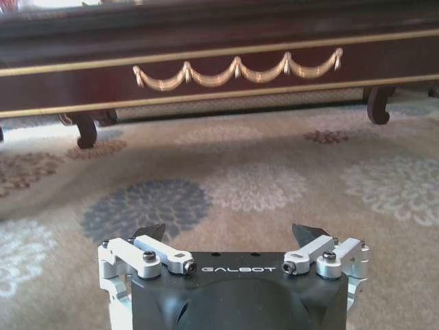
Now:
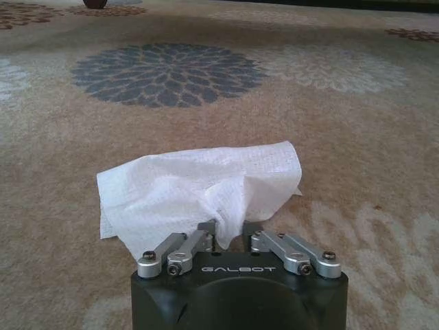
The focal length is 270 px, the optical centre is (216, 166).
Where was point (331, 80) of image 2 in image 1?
[255, 200]
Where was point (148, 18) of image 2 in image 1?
[129, 154]
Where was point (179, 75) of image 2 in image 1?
[154, 215]
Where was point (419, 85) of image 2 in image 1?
[312, 194]
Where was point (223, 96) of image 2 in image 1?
[182, 230]
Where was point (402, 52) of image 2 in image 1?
[309, 160]
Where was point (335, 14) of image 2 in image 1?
[271, 121]
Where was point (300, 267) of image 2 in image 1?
moved
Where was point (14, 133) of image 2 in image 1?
[55, 286]
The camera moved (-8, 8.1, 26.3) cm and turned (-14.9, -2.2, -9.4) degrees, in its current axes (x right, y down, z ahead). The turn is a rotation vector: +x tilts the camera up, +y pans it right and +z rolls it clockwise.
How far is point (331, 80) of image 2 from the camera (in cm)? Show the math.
Match in image 1: (255, 200)
Lens distortion: small
Without the rotation = (255, 200) rotated by (14.9, 2.2, 9.4) degrees = (265, 137)
Shift in x = 265 - 331 = -66 px
Pixels from centre = 265 - 216 = 49 px
Depth = (focal length * move right - pixels from centre * move ahead) / shift = (270 * (-8) - 49 * 26.3) / (-66) = (-2160 - 1288.7) / (-66) = -3448.7 / (-66) = 52.3 cm
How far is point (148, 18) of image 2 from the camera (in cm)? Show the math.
Match in image 1: (129, 154)
Lens distortion: small
Without the rotation = (129, 154) rotated by (14.9, 2.2, 9.4) degrees = (145, 68)
Shift in y = 68 - 18 = 50 px
Pixels from centre = 68 - 166 = -98 px
Depth = (focal length * move down - pixels from centre * move ahead) / shift = (270 * 8.1 - (-98) * 26.3) / 50 = (2187 - (-2577.4)) / 50 = 4764.4 / 50 = 95.3 cm
